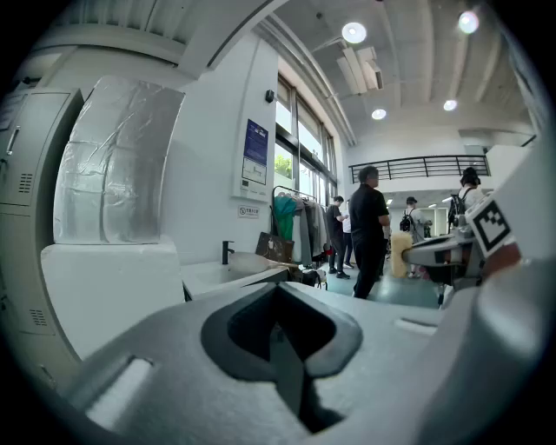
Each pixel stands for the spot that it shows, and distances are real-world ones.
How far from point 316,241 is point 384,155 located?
18.672 feet

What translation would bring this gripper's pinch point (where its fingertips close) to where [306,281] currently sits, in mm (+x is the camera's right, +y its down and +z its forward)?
(333, 668, 1359)

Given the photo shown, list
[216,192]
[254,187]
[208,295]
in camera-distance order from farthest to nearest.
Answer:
[254,187] > [216,192] > [208,295]

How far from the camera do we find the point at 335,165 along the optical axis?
14.917 feet

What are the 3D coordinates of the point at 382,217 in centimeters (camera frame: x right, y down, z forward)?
(113.6, -3.5, 120.1)

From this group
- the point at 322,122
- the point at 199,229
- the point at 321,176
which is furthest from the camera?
the point at 322,122

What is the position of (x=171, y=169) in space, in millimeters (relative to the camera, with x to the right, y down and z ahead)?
(-710, -342, 706)

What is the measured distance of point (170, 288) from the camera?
34.1cm

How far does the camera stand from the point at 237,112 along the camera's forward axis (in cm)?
107.6

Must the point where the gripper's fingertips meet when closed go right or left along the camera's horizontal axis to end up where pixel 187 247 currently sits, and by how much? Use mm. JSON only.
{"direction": "left", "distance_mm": 639}

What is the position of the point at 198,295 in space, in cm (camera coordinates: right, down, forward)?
(-34.7, 33.0, 47.9)

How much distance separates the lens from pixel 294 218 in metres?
1.451

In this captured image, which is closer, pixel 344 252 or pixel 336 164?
pixel 344 252

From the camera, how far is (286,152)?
2320 millimetres

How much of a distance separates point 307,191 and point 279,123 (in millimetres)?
1497

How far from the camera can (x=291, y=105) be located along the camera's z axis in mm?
2481

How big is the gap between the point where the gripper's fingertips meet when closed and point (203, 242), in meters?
0.975

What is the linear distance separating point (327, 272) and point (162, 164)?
10.278ft

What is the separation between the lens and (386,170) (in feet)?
14.158

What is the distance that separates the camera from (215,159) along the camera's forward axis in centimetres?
96.2

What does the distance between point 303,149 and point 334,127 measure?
292.9 cm

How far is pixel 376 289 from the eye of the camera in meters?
1.855

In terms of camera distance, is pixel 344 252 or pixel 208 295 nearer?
pixel 208 295

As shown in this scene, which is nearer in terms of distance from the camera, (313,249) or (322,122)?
(313,249)

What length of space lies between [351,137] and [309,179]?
428.8 cm

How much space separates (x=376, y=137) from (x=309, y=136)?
3907 mm

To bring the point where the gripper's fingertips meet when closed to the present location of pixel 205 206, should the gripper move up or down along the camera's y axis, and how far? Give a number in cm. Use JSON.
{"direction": "up", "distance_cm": 16.3}
